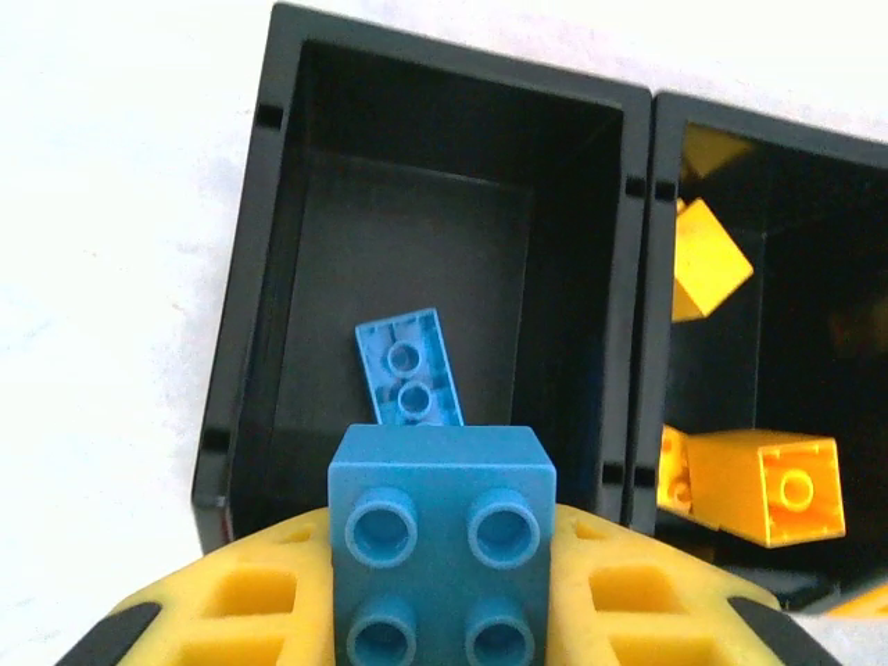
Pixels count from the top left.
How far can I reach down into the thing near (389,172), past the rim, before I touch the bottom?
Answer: ~7.6 cm
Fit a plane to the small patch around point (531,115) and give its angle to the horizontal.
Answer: ~90°
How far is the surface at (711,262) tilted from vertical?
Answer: ~89°
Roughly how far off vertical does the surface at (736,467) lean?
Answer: ~2°
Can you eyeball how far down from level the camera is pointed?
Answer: ~77°
